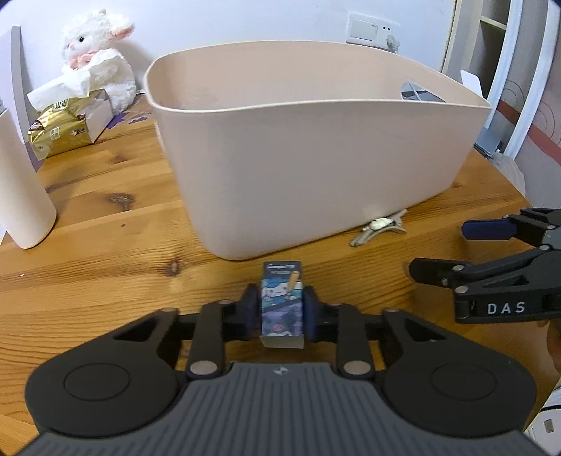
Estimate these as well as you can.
Between the white plush lamb located at (98, 67) and the small cartoon-printed box located at (282, 303), the lens is nearest to the small cartoon-printed box.
Between the beige plastic tub located at (316, 168) and the tissue pack located at (67, 123), the lens is nearest to the beige plastic tub.
Between the surface at (150, 166) and the surface at (135, 211), the lens is nearest to the surface at (135, 211).
Between the surface at (458, 199) and the surface at (400, 236), the lens is nearest to the surface at (400, 236).
Between the surface at (259, 87) and the surface at (147, 38), the lens is nearest to the surface at (259, 87).
The camera's distance to the surface at (454, 107) comes out to 13.1 centimetres.
